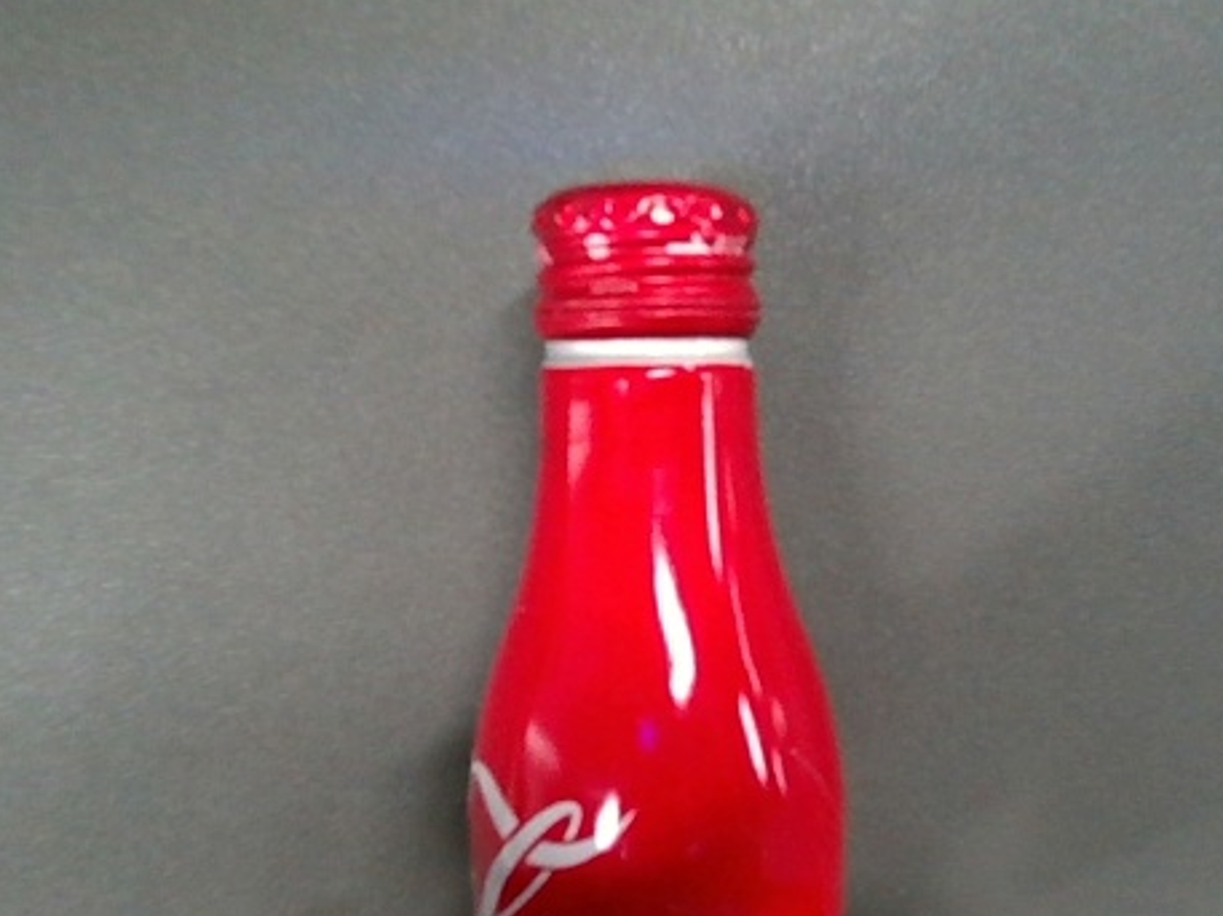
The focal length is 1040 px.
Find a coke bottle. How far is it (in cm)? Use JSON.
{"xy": [654, 796], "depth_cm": 12.1}
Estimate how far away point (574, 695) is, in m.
0.12
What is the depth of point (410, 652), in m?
0.16
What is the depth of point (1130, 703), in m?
0.17
